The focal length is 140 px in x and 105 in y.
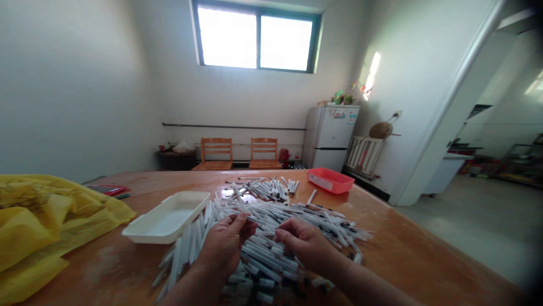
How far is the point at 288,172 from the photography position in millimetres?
917

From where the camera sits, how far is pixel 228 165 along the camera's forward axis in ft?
6.265

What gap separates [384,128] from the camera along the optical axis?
1684 millimetres

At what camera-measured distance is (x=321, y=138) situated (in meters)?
2.037

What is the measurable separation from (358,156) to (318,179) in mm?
1916

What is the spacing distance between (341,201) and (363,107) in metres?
2.250

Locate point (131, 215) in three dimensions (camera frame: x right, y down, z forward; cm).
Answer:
(-47.3, 25.8, 45.4)

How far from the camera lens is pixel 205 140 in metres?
2.009

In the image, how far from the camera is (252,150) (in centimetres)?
224.8

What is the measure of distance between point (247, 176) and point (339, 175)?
510mm

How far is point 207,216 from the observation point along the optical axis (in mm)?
409

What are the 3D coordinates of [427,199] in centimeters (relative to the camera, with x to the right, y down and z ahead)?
(237.0, 85.6, 208.5)

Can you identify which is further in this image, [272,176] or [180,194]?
[272,176]

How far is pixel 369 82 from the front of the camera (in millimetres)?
1917

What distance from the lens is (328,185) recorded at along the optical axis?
2.013ft

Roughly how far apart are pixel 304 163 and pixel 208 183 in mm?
2058

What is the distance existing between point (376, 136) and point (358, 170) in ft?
2.480

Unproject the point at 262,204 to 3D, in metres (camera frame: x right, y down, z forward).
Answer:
(-0.037, 0.224, 0.481)

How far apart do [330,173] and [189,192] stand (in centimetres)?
68.0
